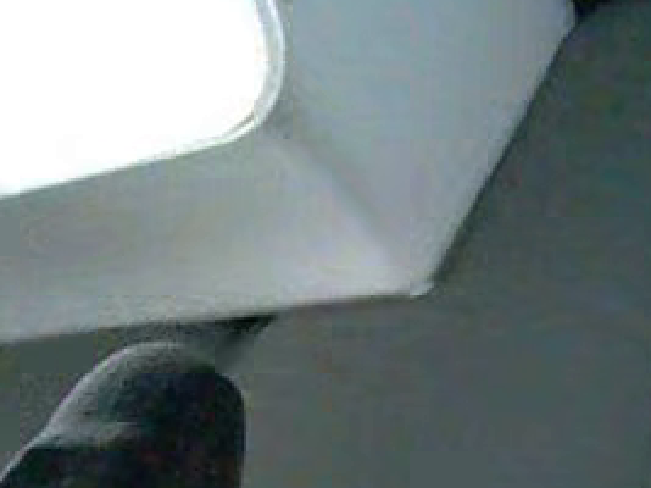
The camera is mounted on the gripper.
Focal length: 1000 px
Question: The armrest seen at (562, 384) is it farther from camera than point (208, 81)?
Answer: Yes

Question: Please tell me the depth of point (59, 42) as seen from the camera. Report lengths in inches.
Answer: 11.9 inches

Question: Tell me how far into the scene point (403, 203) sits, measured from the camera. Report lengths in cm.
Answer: 38.1 centimetres

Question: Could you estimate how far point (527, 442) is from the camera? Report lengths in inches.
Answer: 13.0 inches

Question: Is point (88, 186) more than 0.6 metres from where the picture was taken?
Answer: No

